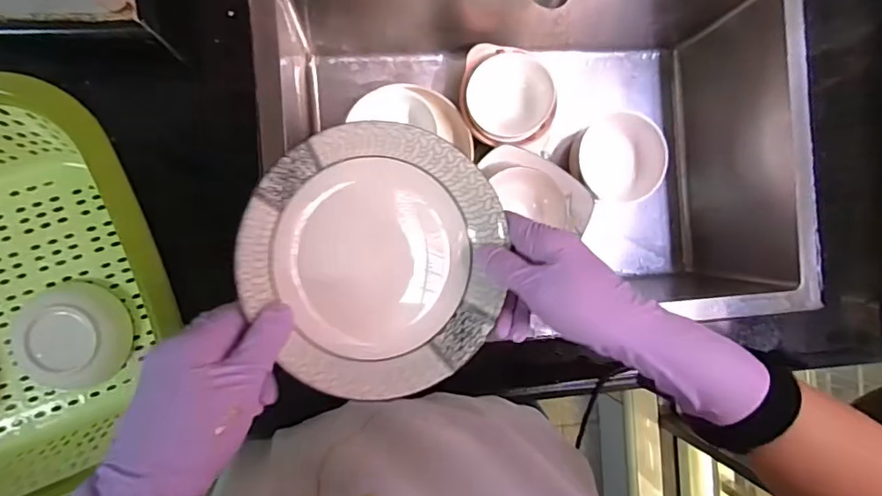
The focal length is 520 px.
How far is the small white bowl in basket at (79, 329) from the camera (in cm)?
45.7
